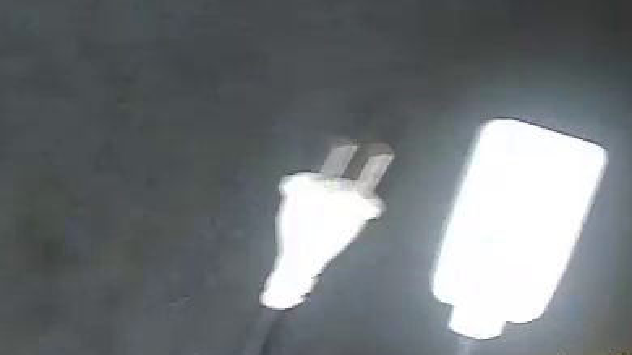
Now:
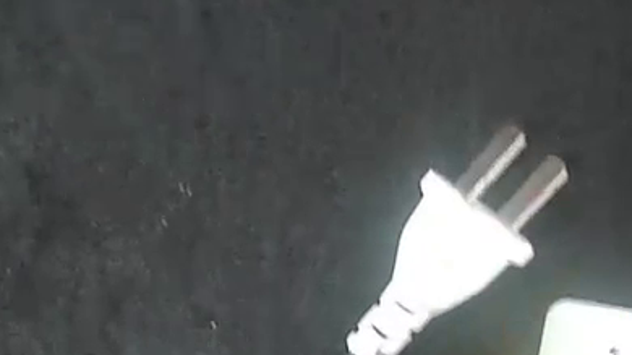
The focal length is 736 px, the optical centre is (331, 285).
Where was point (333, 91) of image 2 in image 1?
[242, 133]
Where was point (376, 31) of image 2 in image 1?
[261, 82]
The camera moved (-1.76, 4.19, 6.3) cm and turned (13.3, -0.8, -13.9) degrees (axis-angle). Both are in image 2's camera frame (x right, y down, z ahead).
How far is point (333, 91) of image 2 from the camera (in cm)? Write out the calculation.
Same point in image 1: (242, 133)
Lens distortion: small
Without the rotation = (242, 133) rotated by (-13.3, 0.8, 13.9) degrees = (272, 289)
Shift in y = 289 - 91 = 198 px
Pixels from centre = 289 - 285 = 4 px
Depth = (focal length × move down - pixels from centre × move ahead) / shift = (736 × 4.19 - 4 × 6.3) / 198 = (3083.84 - 25.2) / 198 = 3058.64 / 198 = 15.4 cm
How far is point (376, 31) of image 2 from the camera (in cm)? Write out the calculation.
Same point in image 1: (261, 82)
Lens distortion: small
Without the rotation = (261, 82) rotated by (-13.3, 0.8, 13.9) degrees = (302, 247)
Shift in y = 247 - 31 = 216 px
Pixels from centre = 247 - 285 = -38 px
Depth = (focal length × move down - pixels from centre × move ahead) / shift = (736 × 4.19 - (-38) × 6.3) / 216 = (3083.84 - (-239.4)) / 216 = 3323.24 / 216 = 15.4 cm
